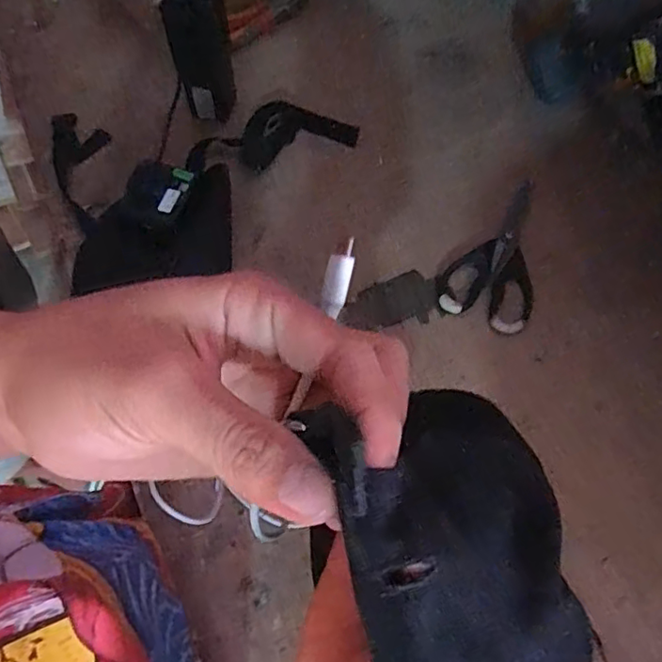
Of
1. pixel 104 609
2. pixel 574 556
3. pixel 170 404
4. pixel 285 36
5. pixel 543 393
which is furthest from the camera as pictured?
pixel 285 36

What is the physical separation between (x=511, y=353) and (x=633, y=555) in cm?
21.7

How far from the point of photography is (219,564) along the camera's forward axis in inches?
19.97

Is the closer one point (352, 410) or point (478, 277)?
point (352, 410)

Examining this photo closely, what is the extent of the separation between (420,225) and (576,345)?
22.4 centimetres

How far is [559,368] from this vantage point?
59.5cm

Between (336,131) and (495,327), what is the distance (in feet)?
1.091

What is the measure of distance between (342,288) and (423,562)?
9.3 cm

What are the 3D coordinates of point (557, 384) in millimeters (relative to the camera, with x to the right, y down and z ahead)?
(234, 55, 588)

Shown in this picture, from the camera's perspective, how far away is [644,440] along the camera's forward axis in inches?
22.28

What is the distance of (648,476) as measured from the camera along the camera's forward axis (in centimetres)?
55.3

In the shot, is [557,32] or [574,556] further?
[557,32]

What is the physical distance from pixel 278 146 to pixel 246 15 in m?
0.249

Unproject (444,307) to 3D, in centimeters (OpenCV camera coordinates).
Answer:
(12.4, -2.6, 62.2)

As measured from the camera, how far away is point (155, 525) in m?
0.509

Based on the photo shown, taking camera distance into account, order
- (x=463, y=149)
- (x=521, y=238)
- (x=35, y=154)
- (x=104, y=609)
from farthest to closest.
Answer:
(x=35, y=154) → (x=463, y=149) → (x=521, y=238) → (x=104, y=609)

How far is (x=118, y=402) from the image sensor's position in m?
0.157

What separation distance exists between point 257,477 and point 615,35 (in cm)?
75.0

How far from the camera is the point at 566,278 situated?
643mm

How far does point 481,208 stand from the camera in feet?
2.253

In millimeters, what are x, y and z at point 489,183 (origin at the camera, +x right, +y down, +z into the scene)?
(197, -183, 707)

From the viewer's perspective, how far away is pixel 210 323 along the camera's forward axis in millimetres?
180

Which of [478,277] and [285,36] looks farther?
[285,36]
